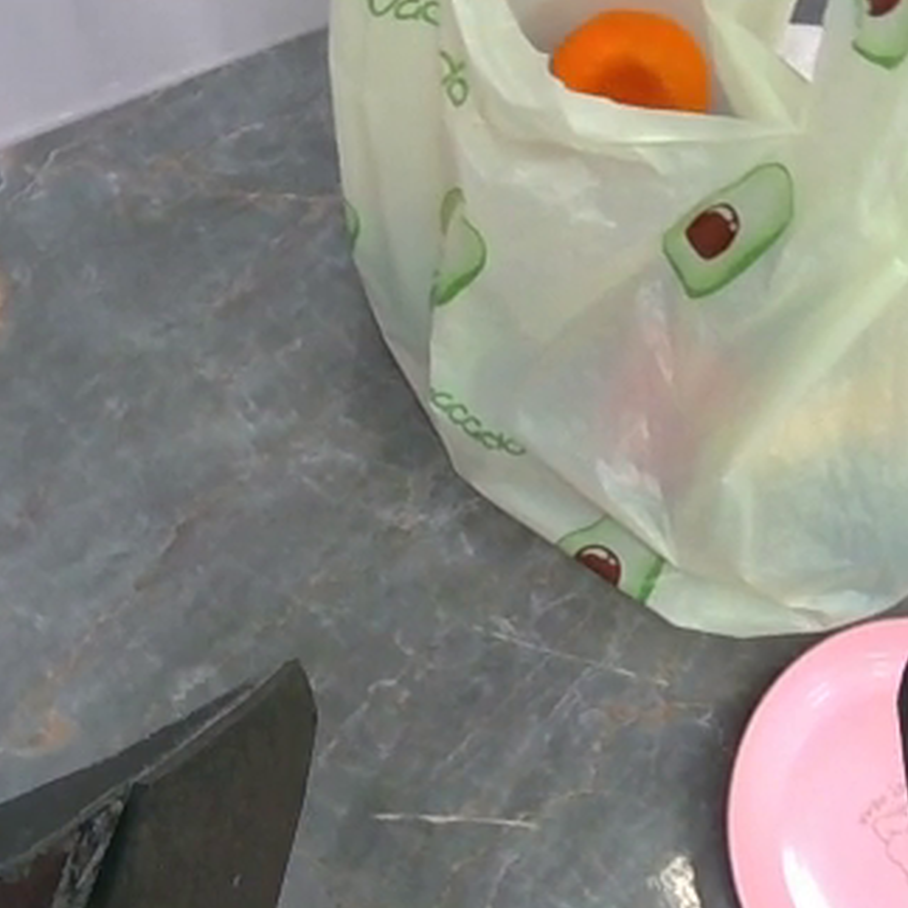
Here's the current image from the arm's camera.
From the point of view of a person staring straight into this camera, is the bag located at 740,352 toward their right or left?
left
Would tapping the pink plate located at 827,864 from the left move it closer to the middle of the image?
no
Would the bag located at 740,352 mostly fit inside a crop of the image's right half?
yes
